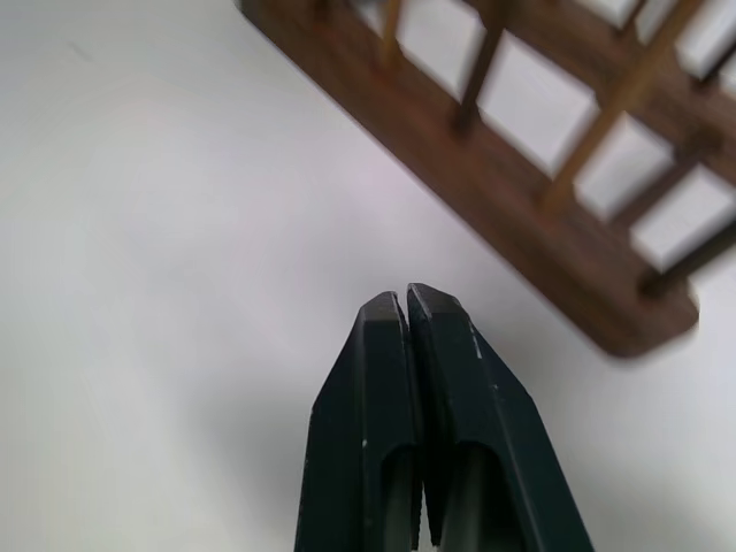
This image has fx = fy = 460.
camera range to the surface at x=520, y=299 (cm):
14.3
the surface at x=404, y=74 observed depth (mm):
156
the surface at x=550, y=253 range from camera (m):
0.132
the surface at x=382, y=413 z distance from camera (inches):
2.4
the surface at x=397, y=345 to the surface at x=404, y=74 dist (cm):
11.6
